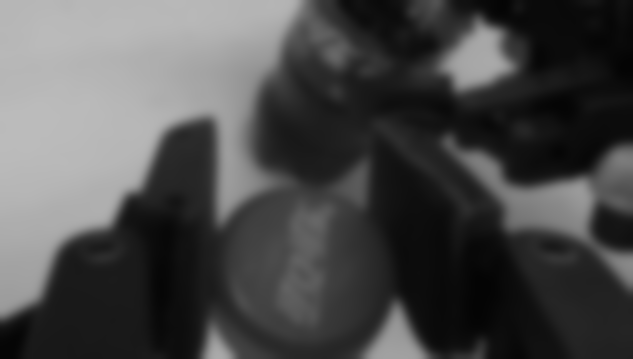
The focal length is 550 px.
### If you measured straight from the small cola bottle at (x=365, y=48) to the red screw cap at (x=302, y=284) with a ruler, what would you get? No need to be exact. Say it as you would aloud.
Five inches.

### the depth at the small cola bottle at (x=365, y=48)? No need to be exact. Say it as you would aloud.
Eight inches.

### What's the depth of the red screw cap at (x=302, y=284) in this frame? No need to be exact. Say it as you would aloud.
Three inches.

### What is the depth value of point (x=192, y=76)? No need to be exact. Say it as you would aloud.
Eleven inches.

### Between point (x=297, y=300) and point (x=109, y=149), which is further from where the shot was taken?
Point (x=109, y=149).

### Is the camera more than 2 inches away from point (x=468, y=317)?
Yes.

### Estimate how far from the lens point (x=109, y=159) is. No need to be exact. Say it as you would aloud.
Nine inches.

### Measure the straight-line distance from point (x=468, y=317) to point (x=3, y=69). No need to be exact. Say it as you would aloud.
Nine inches.

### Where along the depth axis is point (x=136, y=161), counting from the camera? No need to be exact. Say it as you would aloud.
Nine inches.

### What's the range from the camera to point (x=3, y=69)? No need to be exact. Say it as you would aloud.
Nine inches.

